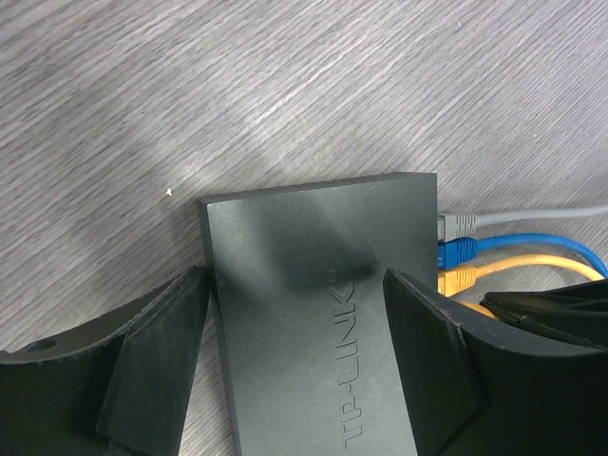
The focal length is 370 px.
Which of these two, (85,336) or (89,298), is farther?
(89,298)

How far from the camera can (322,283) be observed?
0.146m

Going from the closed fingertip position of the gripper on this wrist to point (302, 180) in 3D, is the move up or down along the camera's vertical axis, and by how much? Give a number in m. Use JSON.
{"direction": "up", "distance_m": 0.040}

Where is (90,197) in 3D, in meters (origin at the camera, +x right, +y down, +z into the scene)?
(-0.077, -0.012, 0.132)

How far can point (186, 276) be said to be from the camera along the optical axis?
129 mm

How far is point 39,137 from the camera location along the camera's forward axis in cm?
12.4

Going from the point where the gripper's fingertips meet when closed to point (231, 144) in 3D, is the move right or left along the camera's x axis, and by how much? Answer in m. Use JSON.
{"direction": "left", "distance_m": 0.026}

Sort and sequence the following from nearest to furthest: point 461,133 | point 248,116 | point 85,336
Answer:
point 85,336 → point 248,116 → point 461,133

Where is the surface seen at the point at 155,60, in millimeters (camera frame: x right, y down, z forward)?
(-54, -61, 133)

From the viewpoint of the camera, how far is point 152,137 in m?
0.137

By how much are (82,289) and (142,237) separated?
0.028m

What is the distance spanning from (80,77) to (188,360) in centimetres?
10.2

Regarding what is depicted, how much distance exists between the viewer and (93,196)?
0.133 m

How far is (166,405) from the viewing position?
0.103 meters

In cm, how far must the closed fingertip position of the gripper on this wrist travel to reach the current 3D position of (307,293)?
0.9

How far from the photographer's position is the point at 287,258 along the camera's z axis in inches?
5.46

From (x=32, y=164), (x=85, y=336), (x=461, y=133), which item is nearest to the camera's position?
(x=85, y=336)

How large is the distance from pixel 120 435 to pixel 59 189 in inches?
3.54

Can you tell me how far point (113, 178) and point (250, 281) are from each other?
0.204ft

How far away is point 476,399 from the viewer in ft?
0.237

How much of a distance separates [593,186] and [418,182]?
0.551 feet

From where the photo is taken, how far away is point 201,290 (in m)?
0.137

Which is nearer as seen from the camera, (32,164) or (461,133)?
(32,164)

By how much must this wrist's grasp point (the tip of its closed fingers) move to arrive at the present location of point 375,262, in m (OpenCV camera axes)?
(0.032, -0.005, 0.004)

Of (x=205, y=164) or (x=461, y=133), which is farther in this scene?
(x=461, y=133)

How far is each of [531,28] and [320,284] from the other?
18.3 cm

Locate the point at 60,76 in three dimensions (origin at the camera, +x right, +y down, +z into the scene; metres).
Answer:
(-0.082, -0.051, 0.123)
